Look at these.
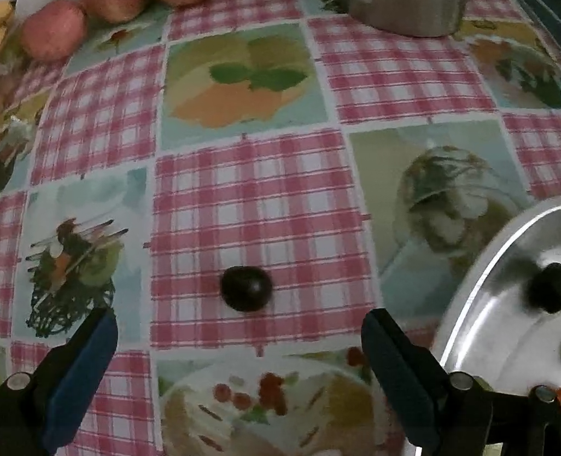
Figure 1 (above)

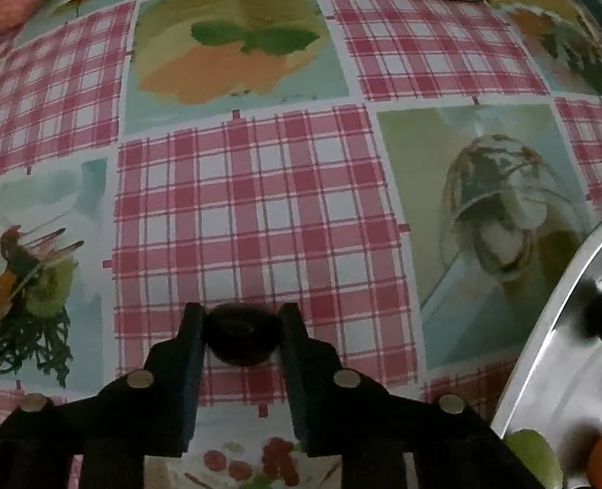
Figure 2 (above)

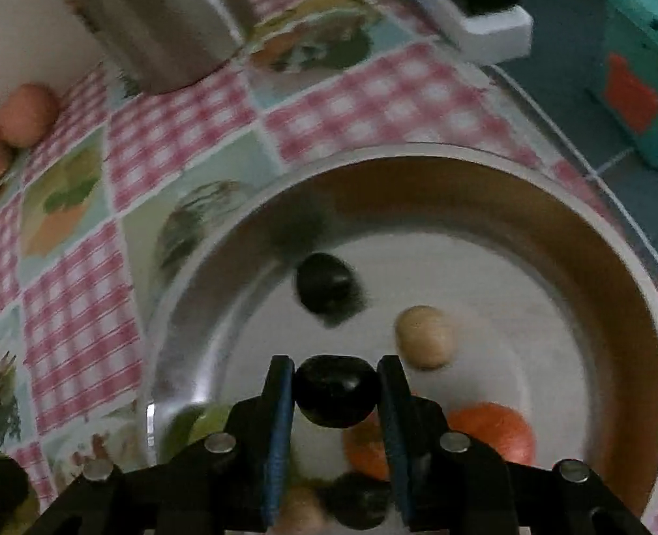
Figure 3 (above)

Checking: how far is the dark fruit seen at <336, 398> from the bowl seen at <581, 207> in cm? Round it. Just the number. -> 12
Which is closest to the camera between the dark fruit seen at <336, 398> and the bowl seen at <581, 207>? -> dark fruit
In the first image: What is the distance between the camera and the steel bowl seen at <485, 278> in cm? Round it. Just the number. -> 13
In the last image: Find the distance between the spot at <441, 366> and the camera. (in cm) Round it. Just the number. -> 17
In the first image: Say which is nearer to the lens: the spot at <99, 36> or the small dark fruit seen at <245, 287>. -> small dark fruit seen at <245, 287>
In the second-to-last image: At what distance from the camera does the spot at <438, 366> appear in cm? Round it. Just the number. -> 13
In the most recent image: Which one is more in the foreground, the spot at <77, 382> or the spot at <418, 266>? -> spot at <418, 266>
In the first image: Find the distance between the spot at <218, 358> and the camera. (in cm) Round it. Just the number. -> 16
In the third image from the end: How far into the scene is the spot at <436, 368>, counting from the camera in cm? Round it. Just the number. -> 8
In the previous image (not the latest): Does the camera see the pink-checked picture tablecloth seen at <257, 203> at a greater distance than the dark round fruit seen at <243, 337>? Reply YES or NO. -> YES.
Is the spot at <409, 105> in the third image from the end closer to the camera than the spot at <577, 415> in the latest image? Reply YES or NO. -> NO.
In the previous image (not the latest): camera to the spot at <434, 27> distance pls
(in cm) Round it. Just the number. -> 17
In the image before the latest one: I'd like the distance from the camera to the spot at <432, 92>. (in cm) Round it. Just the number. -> 16
